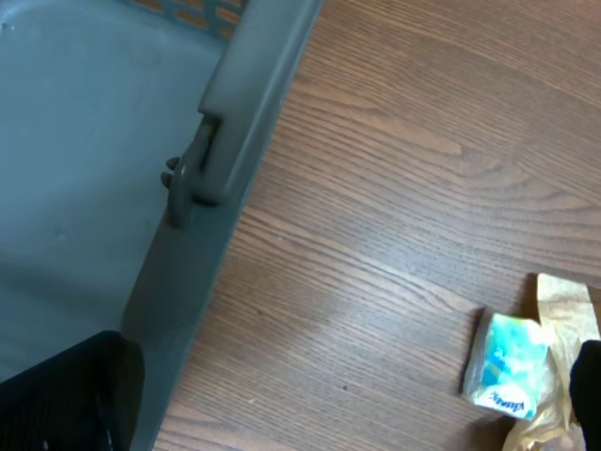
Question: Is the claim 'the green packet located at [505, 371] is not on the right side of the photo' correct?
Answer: no

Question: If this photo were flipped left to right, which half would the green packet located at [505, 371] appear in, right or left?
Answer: left

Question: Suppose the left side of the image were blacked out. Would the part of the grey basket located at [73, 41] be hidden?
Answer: yes

